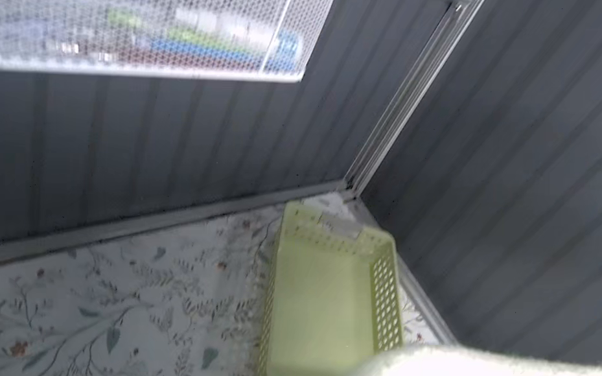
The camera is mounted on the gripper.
<question>How far from the camera would you say point (413,92) is?</question>
<answer>In camera coordinates, point (413,92) has a depth of 33.1 inches.</answer>
<question>Which object, point (505,284) or point (104,15), has more distance to the camera?</question>
<answer>For point (505,284) versus point (104,15), the deeper object is point (505,284).</answer>
<question>Checking: how far is point (149,260) from my camera right now?</question>
<answer>The range from the camera to point (149,260) is 26.9 inches.</answer>
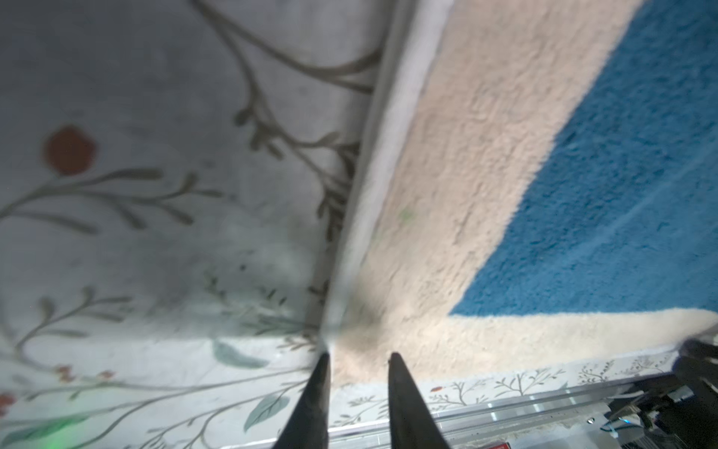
<question>How far from the camera would you say point (619,216) is?</question>
<answer>In camera coordinates, point (619,216) has a depth of 3.5 inches.</answer>
<question>Which object, point (639,222) or point (446,186), has more distance to the camera?</question>
<answer>For point (639,222) versus point (446,186), the deeper object is point (639,222).</answer>
<question>Checking: how far is point (279,410) from my camera right now?</question>
<answer>The range from the camera to point (279,410) is 5.0 inches.</answer>
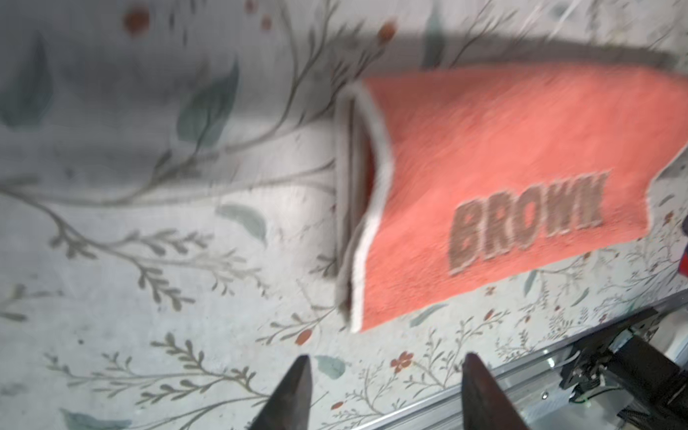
<question>How far from the camera would you say point (245,61) is?</question>
<answer>In camera coordinates, point (245,61) has a depth of 4.5 inches.</answer>
<question>Which object, point (429,375) or point (36,210), has more distance to the camera?</question>
<answer>For point (429,375) versus point (36,210), the deeper object is point (429,375).</answer>
<question>Checking: how far is point (431,390) from my camera right now?</question>
<answer>The range from the camera to point (431,390) is 10.7 inches.</answer>
